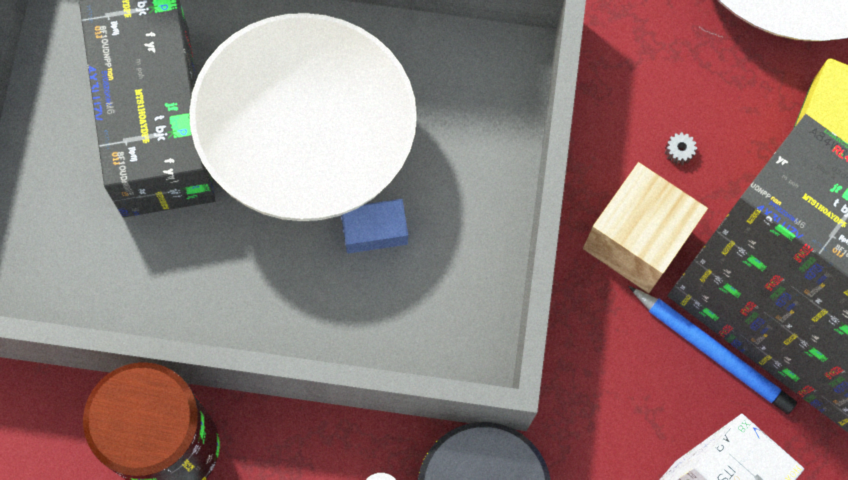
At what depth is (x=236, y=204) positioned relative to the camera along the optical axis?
1016mm

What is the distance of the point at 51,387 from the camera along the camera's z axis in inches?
38.65

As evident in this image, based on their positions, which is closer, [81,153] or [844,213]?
[844,213]

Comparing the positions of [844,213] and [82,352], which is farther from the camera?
[82,352]

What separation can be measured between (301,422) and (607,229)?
23.7 cm

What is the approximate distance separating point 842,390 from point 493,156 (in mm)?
281

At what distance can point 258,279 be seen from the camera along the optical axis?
1.002 meters

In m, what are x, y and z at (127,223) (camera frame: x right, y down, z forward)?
(-0.202, -0.011, 1.011)

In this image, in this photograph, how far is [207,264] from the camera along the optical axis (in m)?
1.004

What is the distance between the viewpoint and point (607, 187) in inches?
40.48

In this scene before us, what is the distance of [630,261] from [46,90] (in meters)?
0.420

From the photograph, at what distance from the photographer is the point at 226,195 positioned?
3.339 feet

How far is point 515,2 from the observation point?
1024 mm

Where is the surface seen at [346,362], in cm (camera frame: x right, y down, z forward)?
(-5.2, 8.1, 98.7)

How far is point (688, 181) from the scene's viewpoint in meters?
1.031

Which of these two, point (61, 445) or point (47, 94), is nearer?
point (61, 445)

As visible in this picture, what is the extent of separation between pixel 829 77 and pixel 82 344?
0.526m
